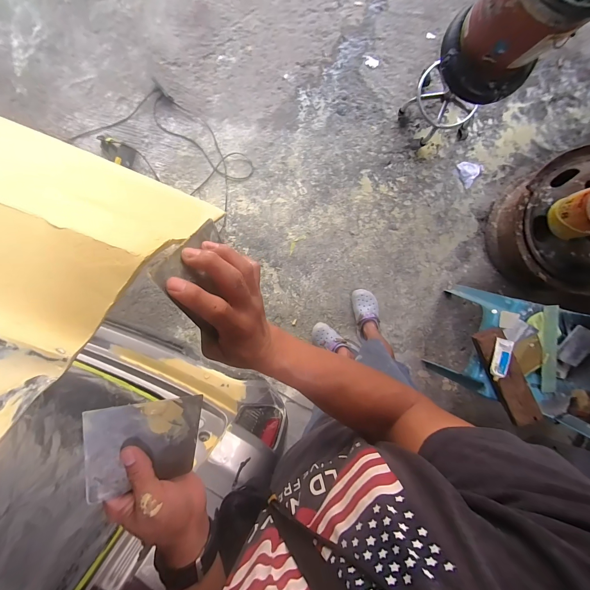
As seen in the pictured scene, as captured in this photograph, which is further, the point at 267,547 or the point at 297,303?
the point at 297,303

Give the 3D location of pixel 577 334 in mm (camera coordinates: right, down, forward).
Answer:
(1029, 144, 963)

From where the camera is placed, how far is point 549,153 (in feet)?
3.944

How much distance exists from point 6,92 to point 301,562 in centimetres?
249.1

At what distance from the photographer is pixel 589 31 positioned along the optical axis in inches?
44.95

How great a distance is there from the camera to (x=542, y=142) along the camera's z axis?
1183 mm

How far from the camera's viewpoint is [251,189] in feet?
4.585

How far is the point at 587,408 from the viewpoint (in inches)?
54.13

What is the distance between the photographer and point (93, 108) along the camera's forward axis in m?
1.414

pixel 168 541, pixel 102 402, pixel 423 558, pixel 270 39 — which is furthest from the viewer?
pixel 270 39

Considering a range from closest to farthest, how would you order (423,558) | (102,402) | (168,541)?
(423,558) → (168,541) → (102,402)

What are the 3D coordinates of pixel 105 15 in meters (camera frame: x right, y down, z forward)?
(-0.970, -1.431, 1.352)

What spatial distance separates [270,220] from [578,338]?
1.372 metres

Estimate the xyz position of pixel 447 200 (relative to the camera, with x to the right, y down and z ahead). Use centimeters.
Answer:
(75.9, -46.8, 131.1)

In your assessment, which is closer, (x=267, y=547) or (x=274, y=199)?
(x=267, y=547)

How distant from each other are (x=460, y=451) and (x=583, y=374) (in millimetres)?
1262

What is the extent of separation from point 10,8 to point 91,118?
2.241ft

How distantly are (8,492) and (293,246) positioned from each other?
1271 millimetres

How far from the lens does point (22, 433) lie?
0.717 meters

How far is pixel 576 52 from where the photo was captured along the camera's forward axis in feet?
3.770

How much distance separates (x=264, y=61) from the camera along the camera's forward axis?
1.336 meters

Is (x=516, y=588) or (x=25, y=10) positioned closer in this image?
(x=516, y=588)

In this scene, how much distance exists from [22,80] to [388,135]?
1992 mm
